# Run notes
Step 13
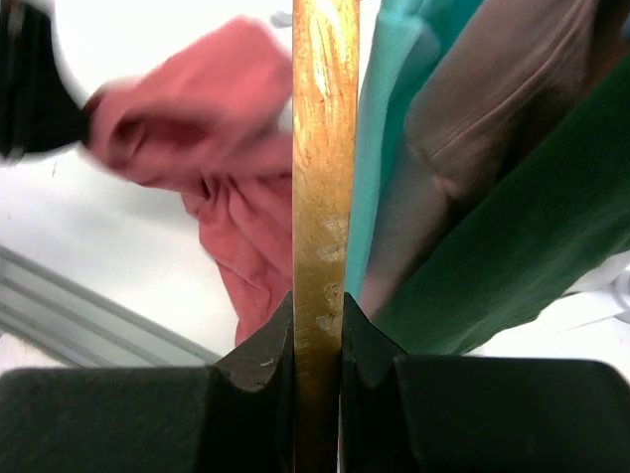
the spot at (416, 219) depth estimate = 0.139 m
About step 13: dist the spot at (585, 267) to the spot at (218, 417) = 0.127 m
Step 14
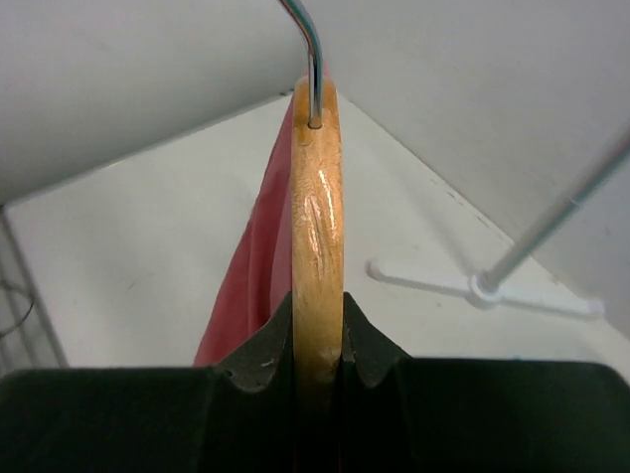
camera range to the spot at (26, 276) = 0.605 m
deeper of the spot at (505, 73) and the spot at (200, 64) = the spot at (200, 64)
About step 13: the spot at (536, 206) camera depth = 0.081 m
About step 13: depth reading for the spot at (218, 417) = 0.042 m
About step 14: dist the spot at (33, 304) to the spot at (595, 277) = 0.857 m
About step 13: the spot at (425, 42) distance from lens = 0.101 m
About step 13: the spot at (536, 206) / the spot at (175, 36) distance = 0.637 m
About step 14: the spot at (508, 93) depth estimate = 0.576 m
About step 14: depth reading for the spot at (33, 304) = 0.580 m
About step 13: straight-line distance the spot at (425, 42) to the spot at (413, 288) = 0.085 m
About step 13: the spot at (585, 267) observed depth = 0.123 m
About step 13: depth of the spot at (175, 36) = 0.585 m
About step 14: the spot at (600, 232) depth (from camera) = 0.557 m
